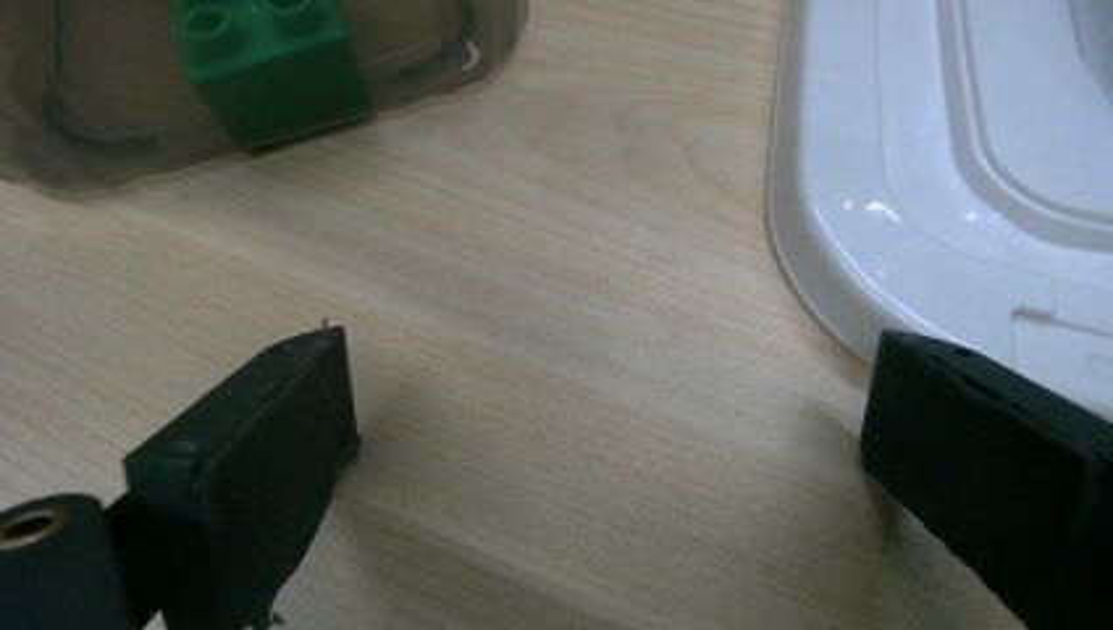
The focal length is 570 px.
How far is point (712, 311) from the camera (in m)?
0.110
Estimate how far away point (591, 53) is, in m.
0.145
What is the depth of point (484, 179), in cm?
12.6
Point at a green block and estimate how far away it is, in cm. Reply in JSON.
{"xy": [271, 66], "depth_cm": 11.4}
